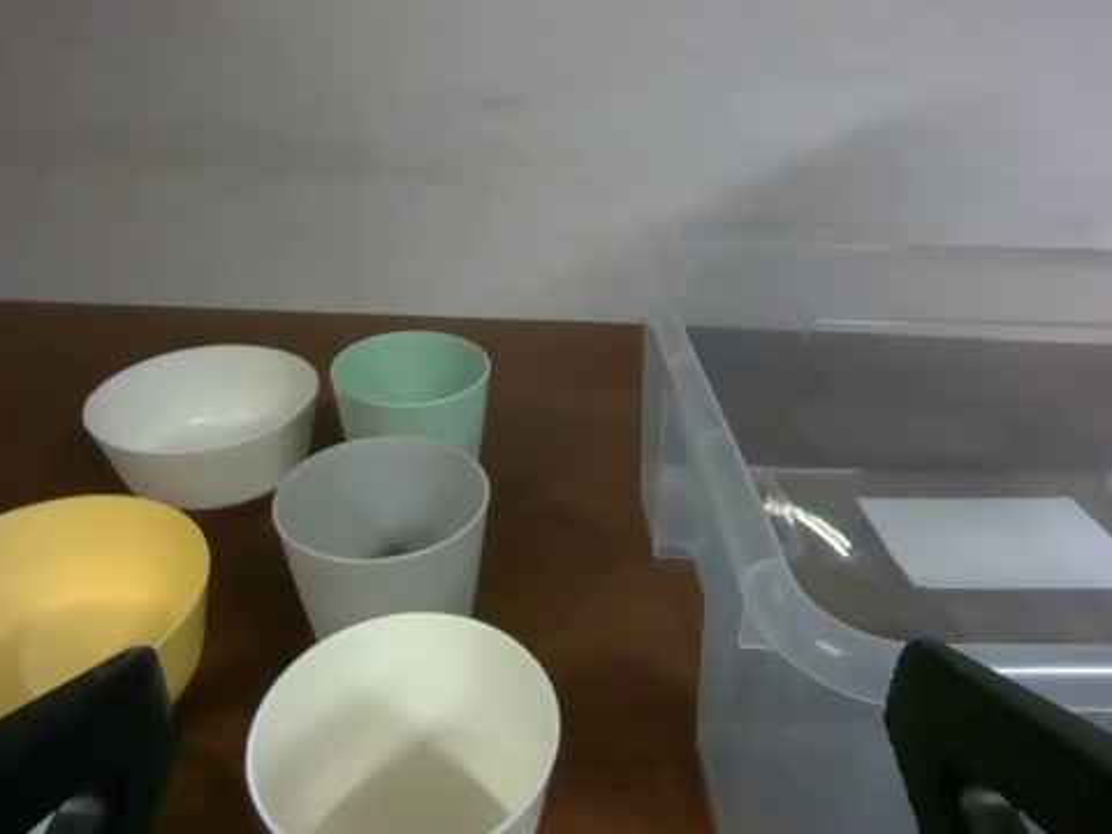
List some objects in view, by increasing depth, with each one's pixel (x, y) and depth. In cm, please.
white cup: [420, 723]; 23.3 cm
white cup: [390, 524]; 31.9 cm
green cup: [397, 383]; 39.4 cm
white bowl: [207, 427]; 45.2 cm

